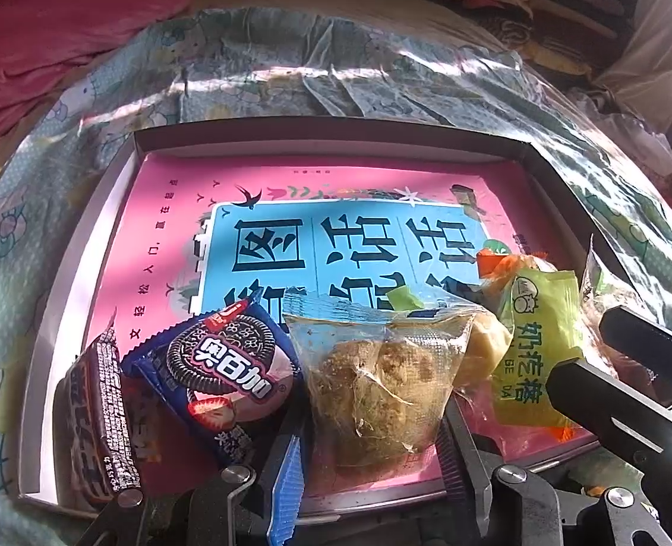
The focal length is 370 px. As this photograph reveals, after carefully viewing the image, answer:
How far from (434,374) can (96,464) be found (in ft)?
0.388

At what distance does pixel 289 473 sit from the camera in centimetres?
8.1

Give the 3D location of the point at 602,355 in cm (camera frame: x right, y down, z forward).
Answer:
(12.5, 3.6, 13.6)

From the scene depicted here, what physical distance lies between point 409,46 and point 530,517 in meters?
0.570

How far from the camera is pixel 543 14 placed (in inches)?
43.66

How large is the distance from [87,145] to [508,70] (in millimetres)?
594

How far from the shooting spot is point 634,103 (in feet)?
3.482

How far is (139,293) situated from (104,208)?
62 millimetres

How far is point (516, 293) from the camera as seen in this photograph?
154mm

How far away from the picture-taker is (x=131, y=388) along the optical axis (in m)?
0.133

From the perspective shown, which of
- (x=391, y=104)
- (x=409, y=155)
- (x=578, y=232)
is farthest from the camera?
(x=391, y=104)

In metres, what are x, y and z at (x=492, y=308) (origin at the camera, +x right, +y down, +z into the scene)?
(0.079, 0.017, 0.172)

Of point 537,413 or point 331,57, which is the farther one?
point 331,57

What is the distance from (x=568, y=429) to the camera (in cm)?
11.9

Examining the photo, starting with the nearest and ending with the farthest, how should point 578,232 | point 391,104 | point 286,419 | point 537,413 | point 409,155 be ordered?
point 286,419, point 537,413, point 578,232, point 409,155, point 391,104

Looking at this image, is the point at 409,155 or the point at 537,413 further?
the point at 409,155

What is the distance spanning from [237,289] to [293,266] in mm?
31

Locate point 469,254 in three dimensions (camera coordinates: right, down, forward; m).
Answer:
(0.078, -0.012, 0.205)

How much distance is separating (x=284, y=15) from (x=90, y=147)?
0.349m

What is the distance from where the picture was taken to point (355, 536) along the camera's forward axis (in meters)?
0.110

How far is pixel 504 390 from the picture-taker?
135 mm

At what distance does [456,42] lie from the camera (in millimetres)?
660
